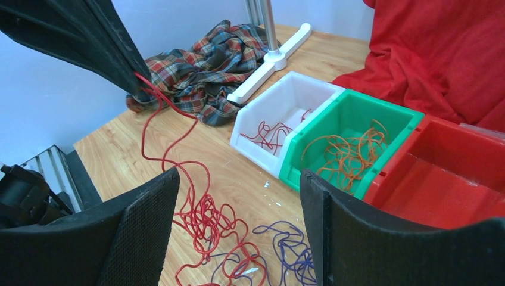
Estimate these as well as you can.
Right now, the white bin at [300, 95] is 0.387 m from the gripper tips.
